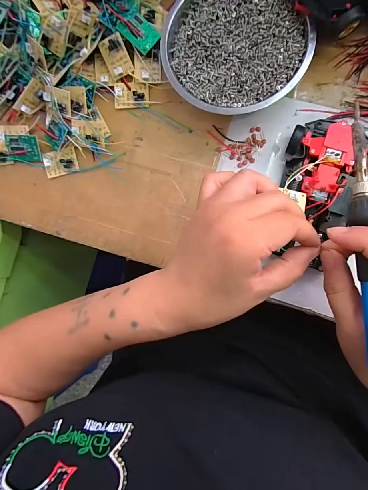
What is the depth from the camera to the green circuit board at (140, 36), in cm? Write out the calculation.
Opposite edges: (117, 19), (150, 50)
True size parallel to the image plane ≈ 5.0 cm
Size in pixels = √((150 − 117)² + (50 − 19)²) = 45 px
Focal length ≈ 280 px
Depth = focal length × true size / size in pixels = 280 × 5.0 / 45 = 31.1 cm
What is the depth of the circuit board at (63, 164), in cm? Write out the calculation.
Opposite edges: (44, 167), (77, 156)
True size parallel to the image plane ≈ 4.0 cm
Size in pixels = √((77 − 44)² + (167 − 156)²) = 35 px
Depth = focal length × true size / size in pixels = 280 × 4.0 / 35 = 32.0 cm
